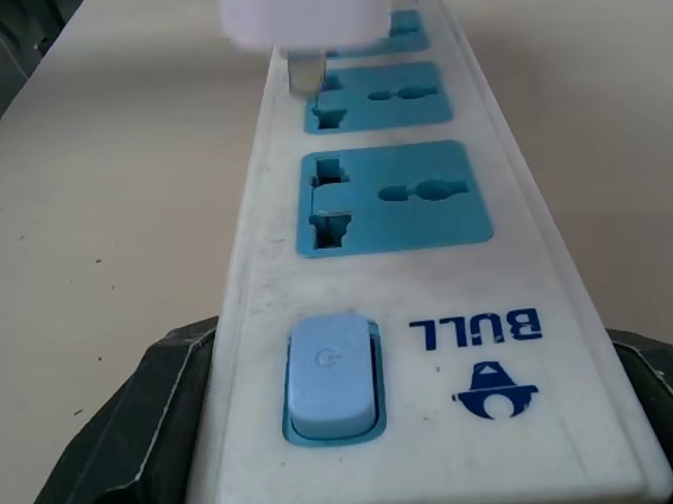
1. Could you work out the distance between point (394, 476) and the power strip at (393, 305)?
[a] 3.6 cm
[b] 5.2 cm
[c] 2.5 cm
c
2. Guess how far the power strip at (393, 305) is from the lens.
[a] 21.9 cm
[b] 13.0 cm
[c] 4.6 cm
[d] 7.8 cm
d
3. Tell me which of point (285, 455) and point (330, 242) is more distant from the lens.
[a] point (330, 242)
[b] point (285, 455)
a
